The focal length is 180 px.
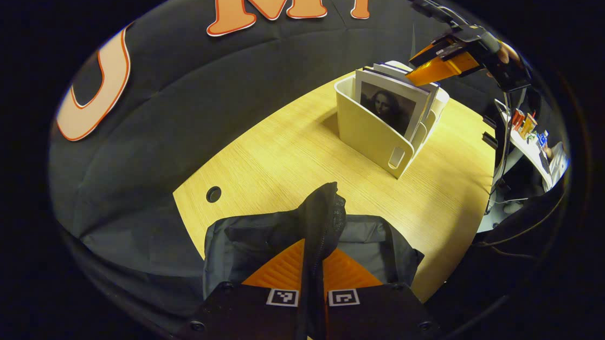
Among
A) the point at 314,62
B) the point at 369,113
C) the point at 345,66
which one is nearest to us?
the point at 369,113

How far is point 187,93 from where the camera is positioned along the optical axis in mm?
322

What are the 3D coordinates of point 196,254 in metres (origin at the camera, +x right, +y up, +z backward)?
(-0.321, -0.284, -0.391)

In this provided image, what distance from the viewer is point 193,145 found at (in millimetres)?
454

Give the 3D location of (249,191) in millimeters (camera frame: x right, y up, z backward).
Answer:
(-143, -67, -450)

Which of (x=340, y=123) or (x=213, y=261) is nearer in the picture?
(x=213, y=261)

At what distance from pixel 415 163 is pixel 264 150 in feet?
1.48

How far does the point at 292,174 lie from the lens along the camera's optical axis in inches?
18.03

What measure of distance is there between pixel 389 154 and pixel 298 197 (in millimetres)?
246

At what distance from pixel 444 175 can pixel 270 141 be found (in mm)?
549

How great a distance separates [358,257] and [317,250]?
247 mm

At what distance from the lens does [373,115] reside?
1.038ft

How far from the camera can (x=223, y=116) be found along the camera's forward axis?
45.9 cm

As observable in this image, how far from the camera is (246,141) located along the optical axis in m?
0.56

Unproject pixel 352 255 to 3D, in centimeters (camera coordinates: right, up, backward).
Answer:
(10.2, -19.8, -30.2)

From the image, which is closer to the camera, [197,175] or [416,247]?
[416,247]

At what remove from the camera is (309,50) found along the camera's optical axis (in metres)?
0.45

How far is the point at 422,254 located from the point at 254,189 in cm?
45.6

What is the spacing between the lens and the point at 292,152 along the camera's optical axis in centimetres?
50.0

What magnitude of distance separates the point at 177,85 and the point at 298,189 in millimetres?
431

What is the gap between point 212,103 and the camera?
39.9cm

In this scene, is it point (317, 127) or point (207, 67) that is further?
point (317, 127)

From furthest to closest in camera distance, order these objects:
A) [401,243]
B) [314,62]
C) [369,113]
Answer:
[314,62] → [369,113] → [401,243]
